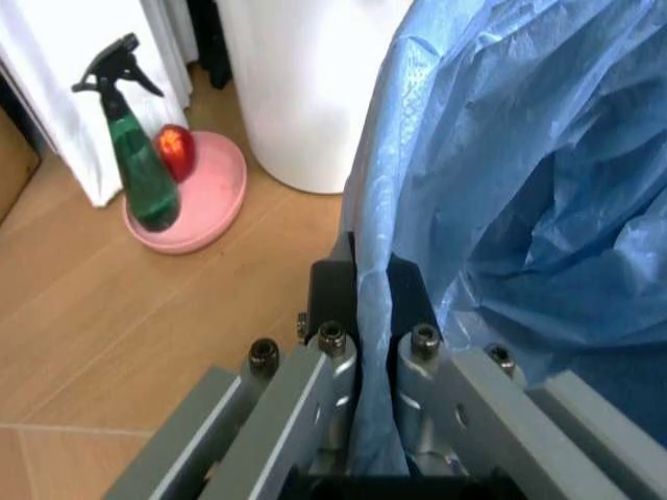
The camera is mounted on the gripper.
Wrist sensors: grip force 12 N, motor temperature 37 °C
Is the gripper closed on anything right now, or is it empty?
It is closed on a fold of blue plastic.
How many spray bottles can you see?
Just one.
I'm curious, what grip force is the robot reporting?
12 N
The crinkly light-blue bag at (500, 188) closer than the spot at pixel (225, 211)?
Yes
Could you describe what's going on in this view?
A gripper is pinching the edge of a crinkly blue plastic sheet or bag above a wood-look floor. To the left, a pink dish holds a green bottle with a black spray trigger and a shiny red object. A white cylindrical container and some white fabric are in the background.
